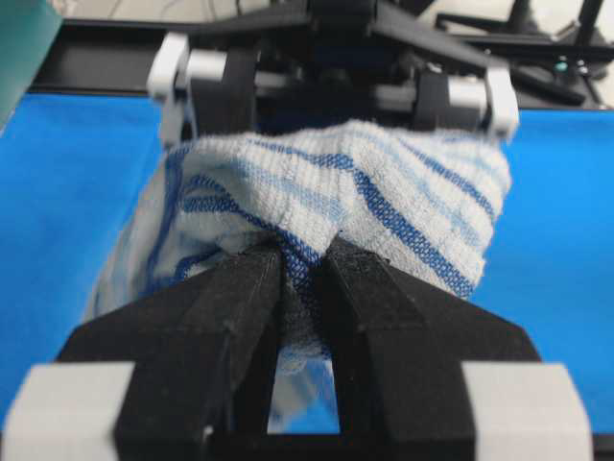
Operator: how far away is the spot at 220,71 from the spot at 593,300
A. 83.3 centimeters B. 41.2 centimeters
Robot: B
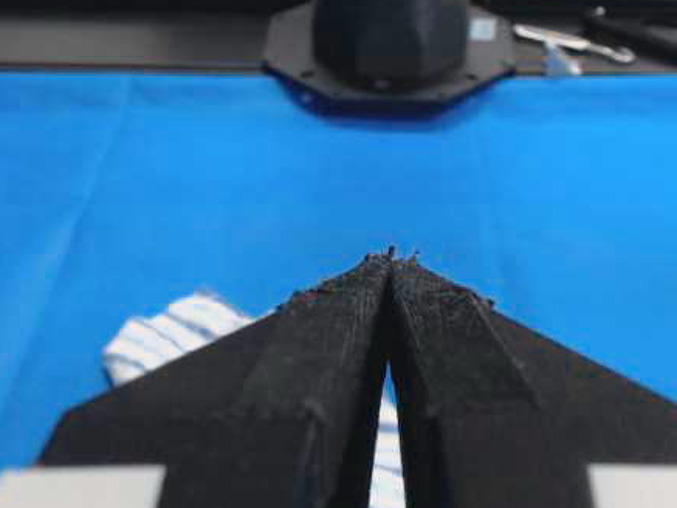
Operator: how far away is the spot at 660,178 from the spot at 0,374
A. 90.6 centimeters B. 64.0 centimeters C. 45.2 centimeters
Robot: B
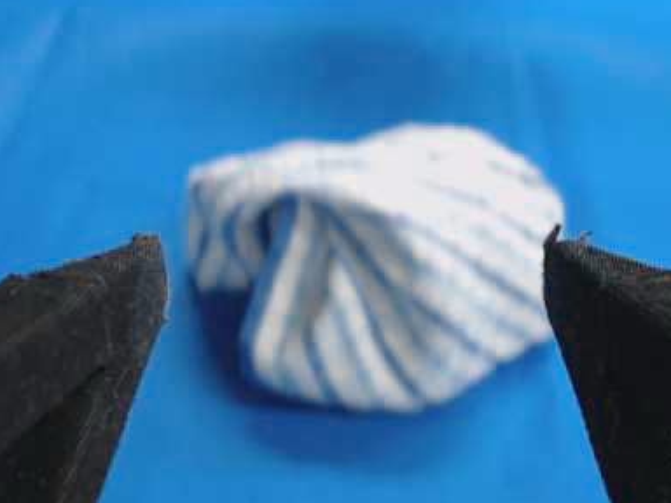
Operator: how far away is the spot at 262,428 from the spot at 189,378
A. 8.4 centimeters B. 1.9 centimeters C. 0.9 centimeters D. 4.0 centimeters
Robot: D
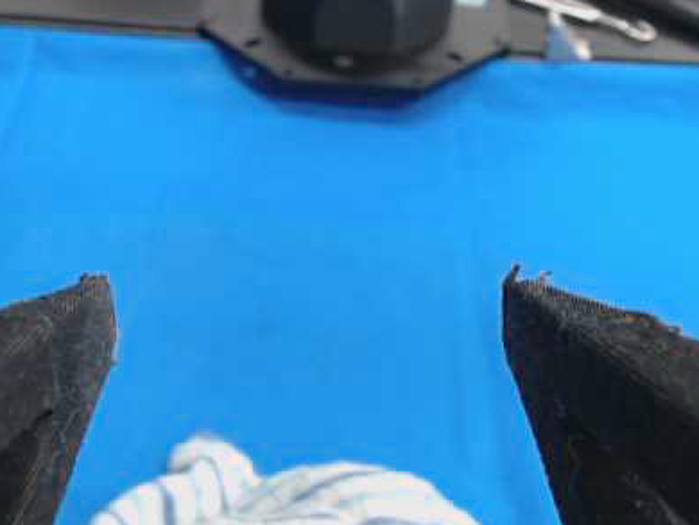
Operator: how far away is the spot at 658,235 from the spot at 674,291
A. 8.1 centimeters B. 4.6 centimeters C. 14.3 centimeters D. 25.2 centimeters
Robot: B
